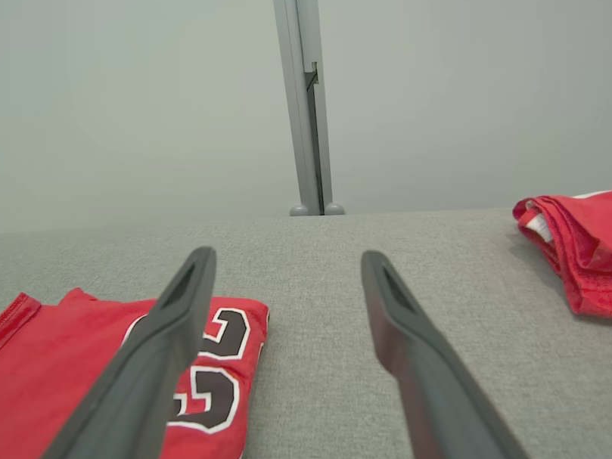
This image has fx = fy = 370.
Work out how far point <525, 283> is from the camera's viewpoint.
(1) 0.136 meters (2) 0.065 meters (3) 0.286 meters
3
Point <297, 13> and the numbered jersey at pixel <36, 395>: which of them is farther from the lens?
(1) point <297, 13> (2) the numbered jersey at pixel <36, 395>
1
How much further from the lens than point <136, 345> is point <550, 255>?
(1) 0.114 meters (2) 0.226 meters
2
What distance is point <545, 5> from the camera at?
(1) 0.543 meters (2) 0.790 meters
1
